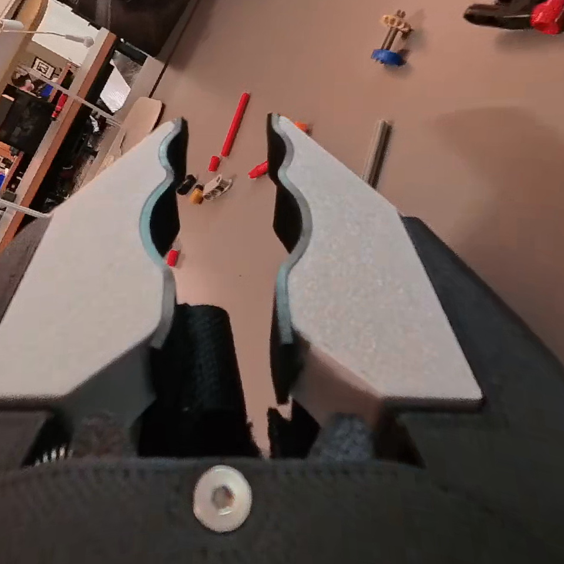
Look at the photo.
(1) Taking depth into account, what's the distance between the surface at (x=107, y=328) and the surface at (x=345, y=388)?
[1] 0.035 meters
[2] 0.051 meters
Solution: 1
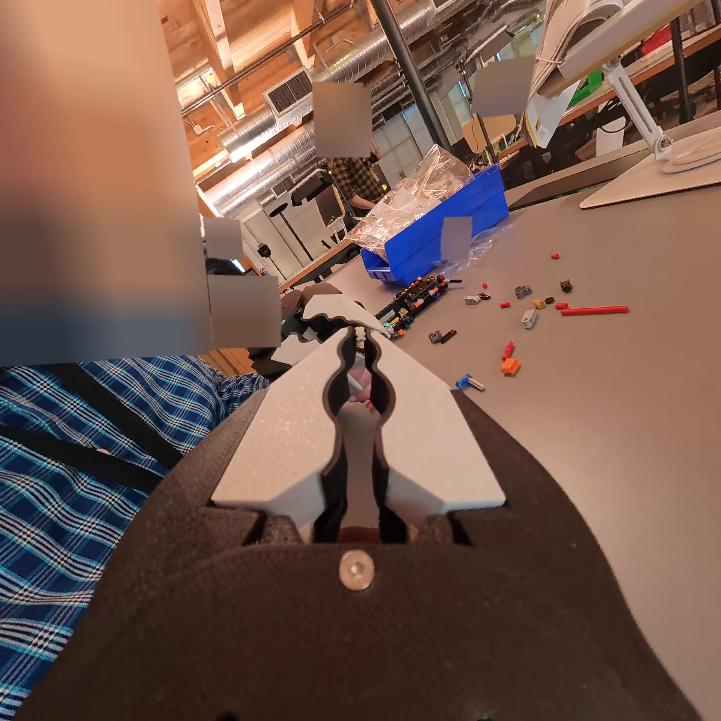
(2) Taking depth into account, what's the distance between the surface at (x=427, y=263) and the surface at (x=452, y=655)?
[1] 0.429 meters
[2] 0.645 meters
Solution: 2
